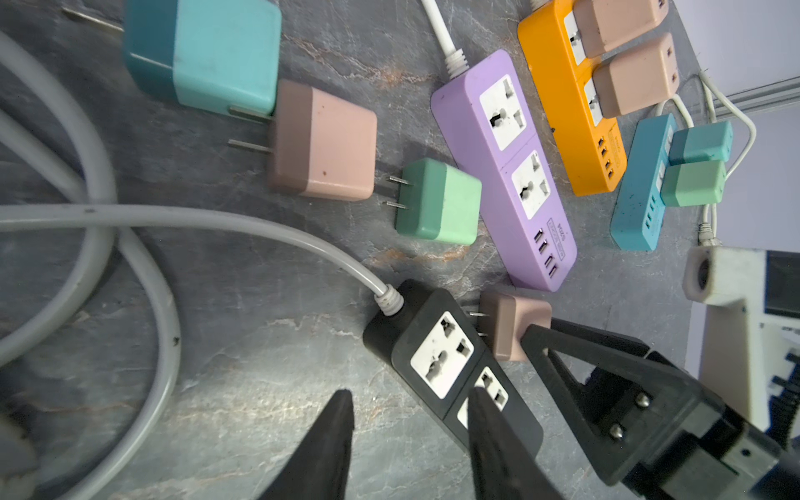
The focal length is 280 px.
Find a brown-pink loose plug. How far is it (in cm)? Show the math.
Location: (323, 142)
Edges: (293, 193), (320, 90)
Span in pixels = √((320 − 293)² + (193 − 90)²) = 106 px
Physical span ≈ 4.3 cm
Distance = focal length × physical span / span in pixels = 280 × 4.3 / 106 = 11.4 cm
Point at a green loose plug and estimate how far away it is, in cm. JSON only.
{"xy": [437, 202], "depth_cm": 15.5}
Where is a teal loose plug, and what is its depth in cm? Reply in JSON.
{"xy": [204, 47], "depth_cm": 9.7}
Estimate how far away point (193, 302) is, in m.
0.120
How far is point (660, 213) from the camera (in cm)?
33.0
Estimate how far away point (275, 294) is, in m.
0.138
